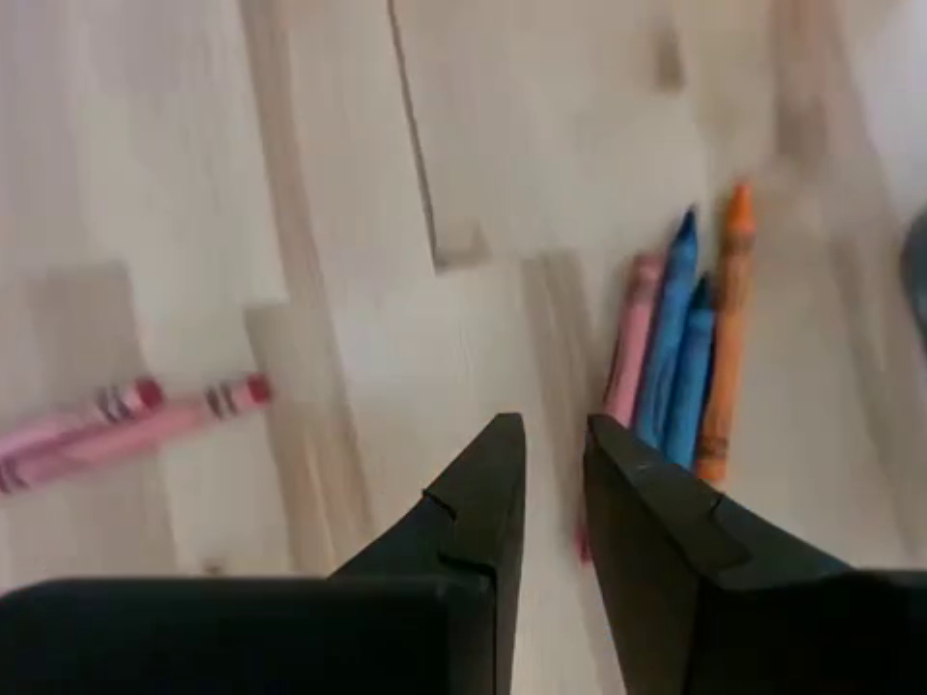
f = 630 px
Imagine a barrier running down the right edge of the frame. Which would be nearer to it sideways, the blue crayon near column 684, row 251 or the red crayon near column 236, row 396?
The blue crayon.

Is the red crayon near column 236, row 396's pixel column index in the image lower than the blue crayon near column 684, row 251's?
Yes.

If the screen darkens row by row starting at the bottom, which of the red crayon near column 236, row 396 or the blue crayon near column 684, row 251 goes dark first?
The red crayon.

